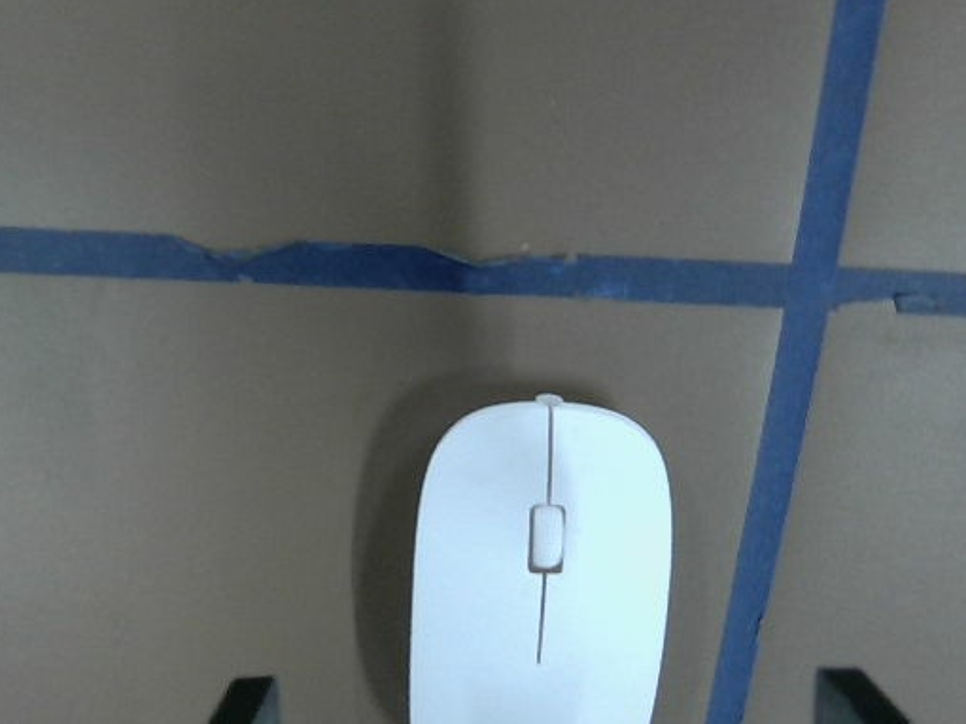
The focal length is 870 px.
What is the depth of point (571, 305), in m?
0.188
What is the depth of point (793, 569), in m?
0.214
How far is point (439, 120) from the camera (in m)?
0.174
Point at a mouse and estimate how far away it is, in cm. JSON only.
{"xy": [545, 509], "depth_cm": 18.3}
